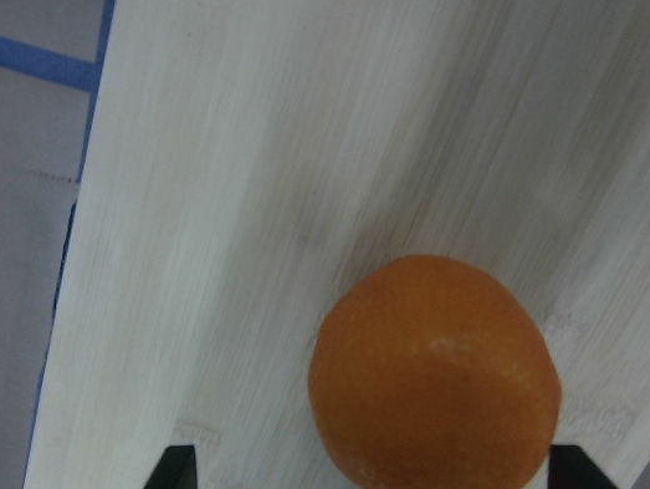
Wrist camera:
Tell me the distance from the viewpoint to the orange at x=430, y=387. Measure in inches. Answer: approx. 6in
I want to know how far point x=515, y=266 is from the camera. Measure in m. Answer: approx. 0.20m
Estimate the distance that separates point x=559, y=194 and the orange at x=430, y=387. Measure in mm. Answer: approx. 90mm
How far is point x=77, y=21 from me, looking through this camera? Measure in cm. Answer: approx. 19cm
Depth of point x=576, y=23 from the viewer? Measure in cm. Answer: approx. 18cm
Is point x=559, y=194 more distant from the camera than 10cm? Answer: yes
